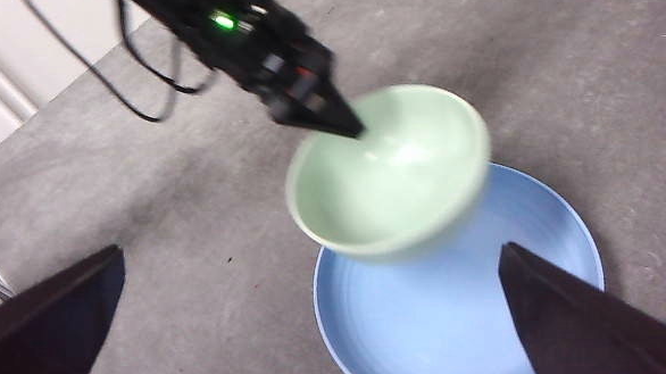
<question>How far does the hand have to reach forward to get level with the blue plate near (419, 331)?</question>
<answer>7.3 inches.</answer>
<question>Which side of the fingers is the blue plate near (419, 331) on, and how far over?</question>
<answer>Right by 3.0 inches.</answer>
<question>image from the wrist: is it up or down to get on the blue plate near (419, 331)</question>
<answer>Down.</answer>
<question>Distance from the end of the fingers to the green bowl near (374, 196), please.</question>
<answer>10.3 inches.</answer>
